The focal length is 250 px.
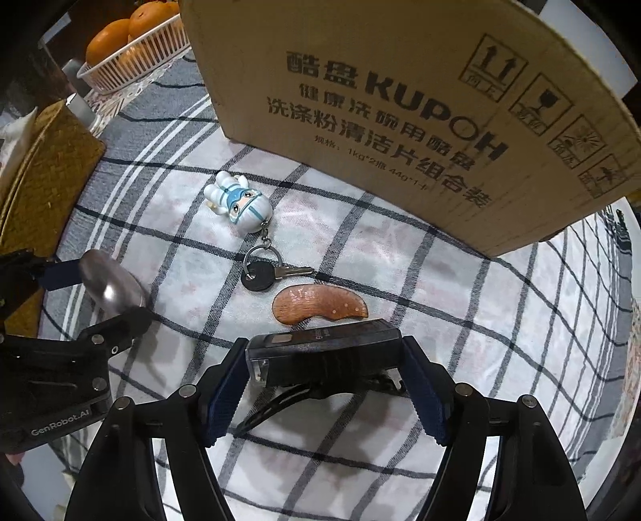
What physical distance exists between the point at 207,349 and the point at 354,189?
5.77 inches

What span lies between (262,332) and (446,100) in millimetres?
153

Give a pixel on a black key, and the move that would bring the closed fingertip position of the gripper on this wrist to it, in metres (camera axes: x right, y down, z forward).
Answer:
(261, 276), offset (-0.039, -0.036, 0.017)

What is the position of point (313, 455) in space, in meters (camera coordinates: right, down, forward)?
(-0.007, 0.118, 0.131)

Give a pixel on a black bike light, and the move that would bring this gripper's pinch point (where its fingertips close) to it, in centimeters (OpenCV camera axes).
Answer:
(324, 356), offset (-0.1, 0.0, -2.1)

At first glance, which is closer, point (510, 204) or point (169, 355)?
point (510, 204)

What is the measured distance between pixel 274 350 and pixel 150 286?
113 mm

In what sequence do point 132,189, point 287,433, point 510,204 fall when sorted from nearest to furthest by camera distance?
point 510,204 < point 287,433 < point 132,189

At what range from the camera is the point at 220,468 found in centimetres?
12.4

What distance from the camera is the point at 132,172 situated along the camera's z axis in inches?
6.47

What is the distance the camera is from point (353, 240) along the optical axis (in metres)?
0.159

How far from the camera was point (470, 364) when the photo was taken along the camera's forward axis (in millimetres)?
145

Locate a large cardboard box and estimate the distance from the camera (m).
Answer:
[400,100], 0.079 m

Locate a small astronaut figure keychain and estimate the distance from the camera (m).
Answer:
(240,206), 0.134 m

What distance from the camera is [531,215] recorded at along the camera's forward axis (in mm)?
93

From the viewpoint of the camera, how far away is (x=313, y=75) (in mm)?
84

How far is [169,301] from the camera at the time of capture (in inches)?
5.74

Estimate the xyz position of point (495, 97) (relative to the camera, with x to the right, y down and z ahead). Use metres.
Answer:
(0.061, -0.063, 0.054)

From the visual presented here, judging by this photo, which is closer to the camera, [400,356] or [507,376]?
[400,356]

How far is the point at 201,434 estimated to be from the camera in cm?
6.1

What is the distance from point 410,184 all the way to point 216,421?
150 mm
